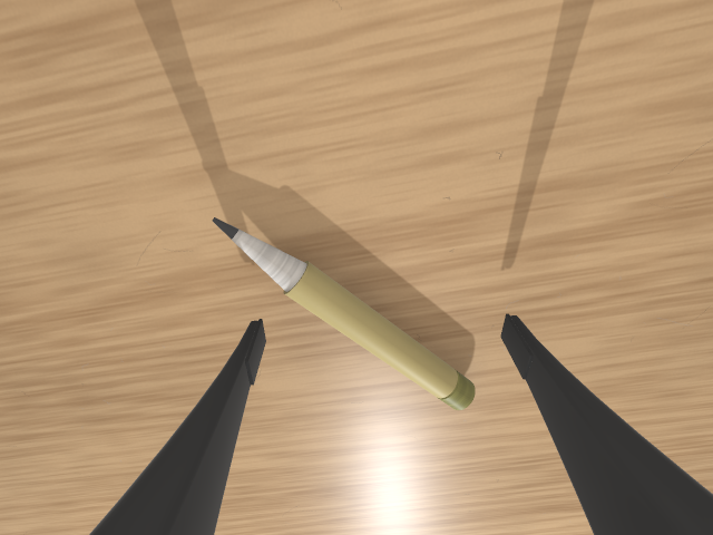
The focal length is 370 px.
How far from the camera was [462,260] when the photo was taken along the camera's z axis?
12.9 centimetres

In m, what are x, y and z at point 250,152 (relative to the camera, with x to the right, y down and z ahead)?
(-0.032, -0.034, 0.110)

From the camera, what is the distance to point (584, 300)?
0.452 ft

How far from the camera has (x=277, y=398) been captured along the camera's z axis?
0.17 metres

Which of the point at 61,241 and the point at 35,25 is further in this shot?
the point at 61,241

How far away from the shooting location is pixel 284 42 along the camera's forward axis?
96 millimetres

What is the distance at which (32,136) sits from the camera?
10.8 centimetres

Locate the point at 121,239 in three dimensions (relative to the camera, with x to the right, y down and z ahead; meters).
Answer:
(-0.079, -0.010, 0.125)

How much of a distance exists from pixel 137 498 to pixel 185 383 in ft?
0.33

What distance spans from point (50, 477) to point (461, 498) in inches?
8.88

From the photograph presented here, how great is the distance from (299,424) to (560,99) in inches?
6.46

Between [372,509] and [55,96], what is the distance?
239 mm

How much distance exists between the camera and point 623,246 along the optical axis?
0.414ft

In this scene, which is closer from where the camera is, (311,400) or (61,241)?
(61,241)

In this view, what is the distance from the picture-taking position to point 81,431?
7.05 inches

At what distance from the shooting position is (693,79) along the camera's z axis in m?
0.10

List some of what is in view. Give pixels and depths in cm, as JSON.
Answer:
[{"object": "marker", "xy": [355, 320], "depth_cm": 12.7}]

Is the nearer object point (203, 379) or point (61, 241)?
point (61, 241)
